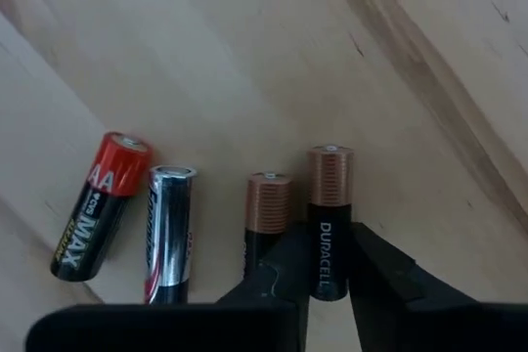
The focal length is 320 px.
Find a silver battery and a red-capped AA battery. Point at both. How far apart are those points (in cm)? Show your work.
Silver battery: pixel (168, 235), depth: about 9.4 cm
Red-capped AA battery: pixel (98, 207), depth: about 9.3 cm
Difference across the image: about 2.2 cm
Depth difference = 9.4 - 9.3 = 0.1 cm
Distance = sqrt(difference across the image^2 + depth difference^2) = sqrt(2.2^2 + 0.1^2) = 2.2 cm
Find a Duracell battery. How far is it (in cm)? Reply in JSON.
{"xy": [329, 224], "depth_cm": 9.0}
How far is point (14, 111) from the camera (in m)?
0.099
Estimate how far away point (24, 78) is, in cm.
9.6
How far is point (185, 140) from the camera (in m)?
0.100
